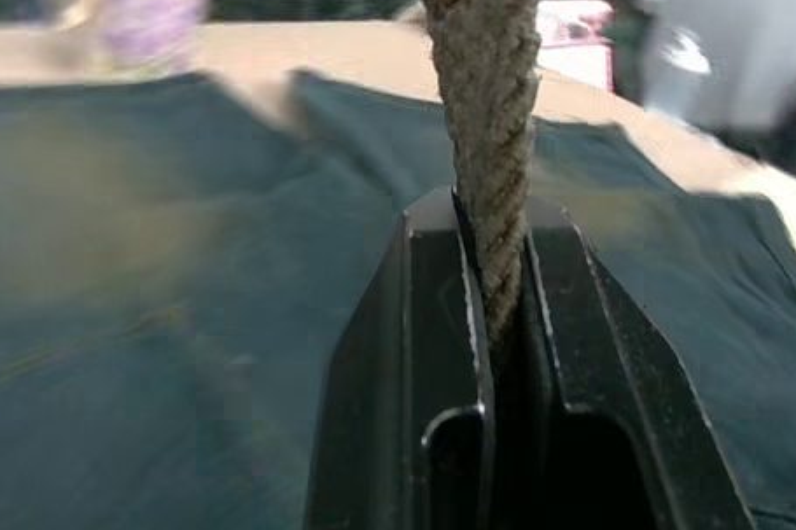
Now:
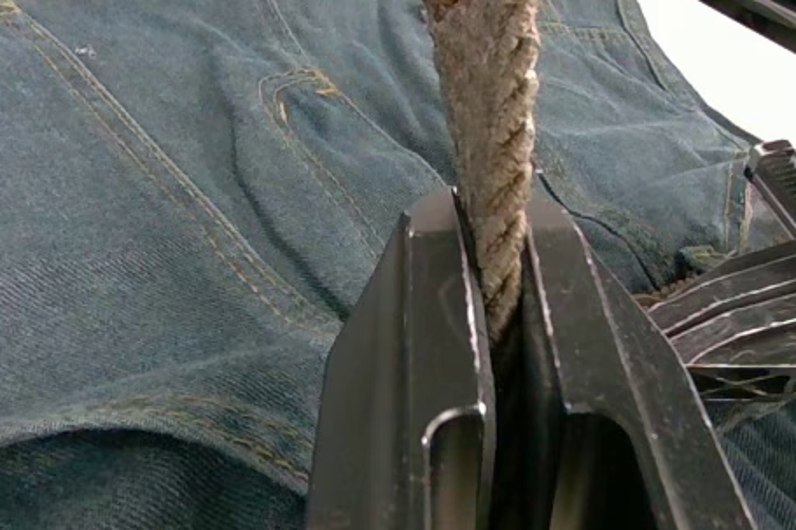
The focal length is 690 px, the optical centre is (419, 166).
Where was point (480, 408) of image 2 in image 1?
on the gripper
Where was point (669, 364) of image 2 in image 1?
on the gripper
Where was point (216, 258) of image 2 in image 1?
out of view
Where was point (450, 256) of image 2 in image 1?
on the gripper
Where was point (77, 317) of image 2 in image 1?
out of view
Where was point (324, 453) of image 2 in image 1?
on the gripper
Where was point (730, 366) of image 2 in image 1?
out of view
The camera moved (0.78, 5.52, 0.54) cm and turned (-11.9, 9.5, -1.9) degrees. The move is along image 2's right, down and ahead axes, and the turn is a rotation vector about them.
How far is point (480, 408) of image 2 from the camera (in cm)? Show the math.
Match in image 1: it moves with the camera, so can't triangulate
Depth by eye: about 5.7 cm
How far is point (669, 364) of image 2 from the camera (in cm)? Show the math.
Match in image 1: it moves with the camera, so can't triangulate
Depth by eye: about 6.5 cm
